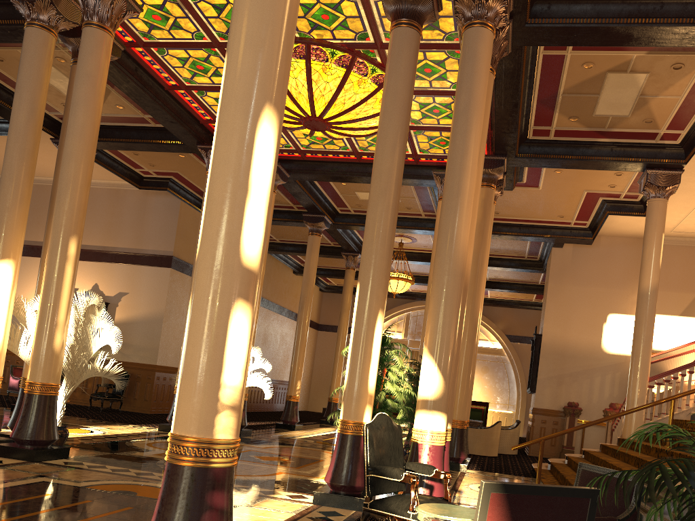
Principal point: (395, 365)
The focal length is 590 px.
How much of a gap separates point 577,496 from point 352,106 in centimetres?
827

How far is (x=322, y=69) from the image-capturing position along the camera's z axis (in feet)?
28.6

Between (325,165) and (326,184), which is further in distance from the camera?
(326,184)

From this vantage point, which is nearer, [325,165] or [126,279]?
[325,165]

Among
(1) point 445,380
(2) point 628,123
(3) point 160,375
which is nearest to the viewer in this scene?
(1) point 445,380

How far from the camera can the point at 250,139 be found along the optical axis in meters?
3.07

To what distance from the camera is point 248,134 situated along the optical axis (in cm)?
307

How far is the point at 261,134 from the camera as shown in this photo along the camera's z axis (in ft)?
10.2

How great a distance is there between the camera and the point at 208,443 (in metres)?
3.00

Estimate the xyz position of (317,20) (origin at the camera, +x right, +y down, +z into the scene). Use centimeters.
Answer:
(-110, -469, 801)

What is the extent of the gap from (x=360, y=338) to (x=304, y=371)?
22.0m

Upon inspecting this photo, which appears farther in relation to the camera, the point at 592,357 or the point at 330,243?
the point at 330,243

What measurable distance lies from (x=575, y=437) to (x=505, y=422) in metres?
11.6

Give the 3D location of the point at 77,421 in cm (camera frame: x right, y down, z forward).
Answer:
(-635, 113, 1188)

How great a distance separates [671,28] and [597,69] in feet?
5.18

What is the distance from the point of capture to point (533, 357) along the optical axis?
16.7 metres

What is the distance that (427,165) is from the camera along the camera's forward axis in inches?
489

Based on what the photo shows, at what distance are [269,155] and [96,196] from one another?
16.0m

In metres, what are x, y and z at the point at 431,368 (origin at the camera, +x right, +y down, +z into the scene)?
(0.40, 0.03, 6.25)

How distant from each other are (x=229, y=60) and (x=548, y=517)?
286 cm

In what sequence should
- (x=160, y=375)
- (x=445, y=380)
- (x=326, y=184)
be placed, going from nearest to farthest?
(x=445, y=380)
(x=326, y=184)
(x=160, y=375)

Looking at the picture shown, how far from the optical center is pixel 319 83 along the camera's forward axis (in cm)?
892

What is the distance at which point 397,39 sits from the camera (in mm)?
6575
